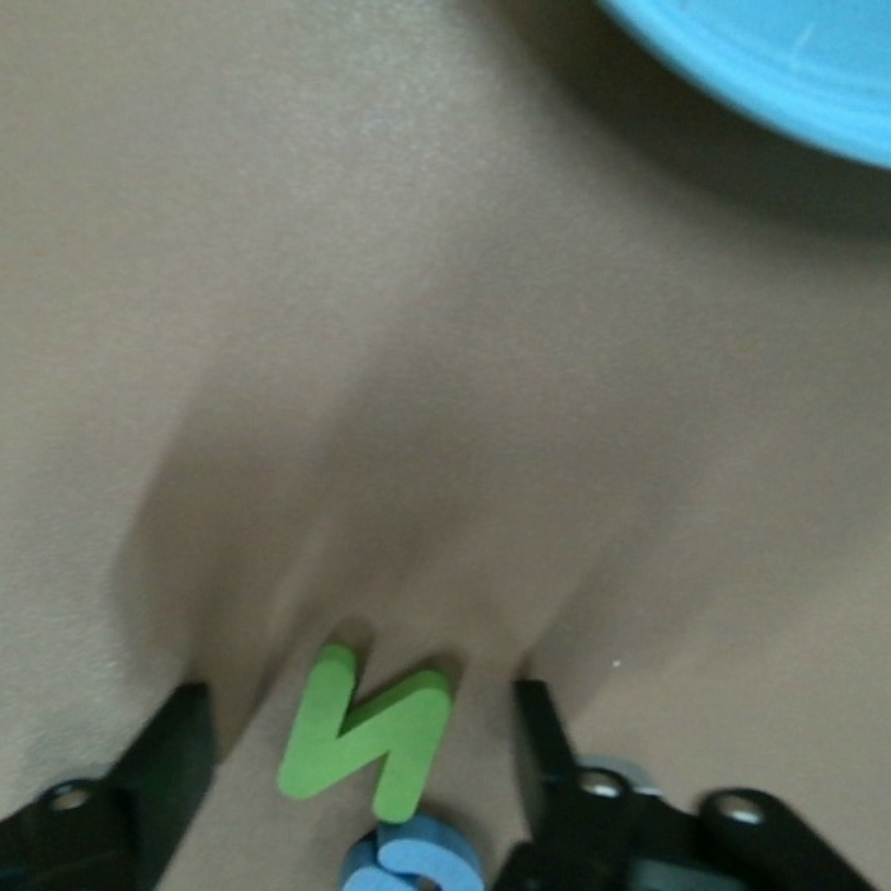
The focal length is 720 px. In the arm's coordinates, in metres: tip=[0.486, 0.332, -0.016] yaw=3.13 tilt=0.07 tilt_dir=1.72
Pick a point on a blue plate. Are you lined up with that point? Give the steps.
Blue plate: pixel (880, 82)
Where the gripper would land: (361, 709)
Gap right in the picture ≈ 0.095 m
Gap up in the picture ≈ 0.128 m
Picture right, in the arm's axes = (cos(yaw), sin(yaw)) = (cos(3.13), sin(3.13)) = (-1.000, 0.012)
Picture up, in the arm's axes = (-sin(yaw), cos(yaw)) = (-0.012, -1.000)
Move = gap right × picture right + gap up × picture up = 0.095 × (-1.000, 0.012) + 0.128 × (-0.012, -1.000) = (-0.097, -0.127) m
Goal = tip + move = (0.486, 0.332) + (-0.097, -0.127) = (0.389, 0.205) m
Distance to move = √((-0.097)² + (-0.127)²) = 0.160 m
Lined up (within 0.02 m)? 0.160 ≥ 0.02, so no
